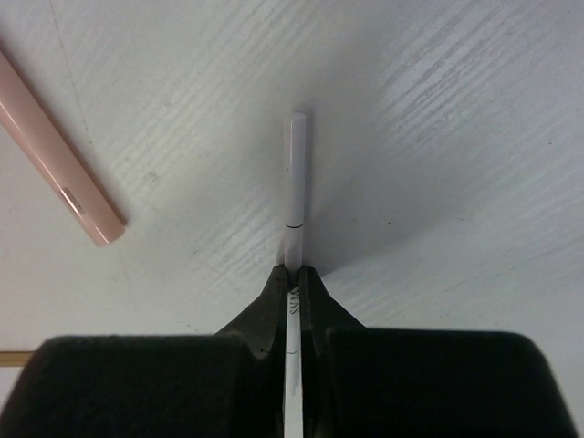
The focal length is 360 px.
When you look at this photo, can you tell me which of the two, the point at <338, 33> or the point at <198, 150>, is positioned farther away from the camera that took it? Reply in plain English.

The point at <198, 150>.

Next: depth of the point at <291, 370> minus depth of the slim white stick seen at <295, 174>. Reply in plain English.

The gap is 6.0 centimeters.

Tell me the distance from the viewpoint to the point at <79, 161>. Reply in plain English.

Maybe 13.1 centimeters.

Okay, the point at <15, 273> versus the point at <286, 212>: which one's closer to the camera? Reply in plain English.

The point at <286, 212>.

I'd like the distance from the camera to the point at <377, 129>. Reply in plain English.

It's roughly 11.3 centimeters from the lens.

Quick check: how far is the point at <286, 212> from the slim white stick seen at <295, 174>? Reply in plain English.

~1.6 centimeters

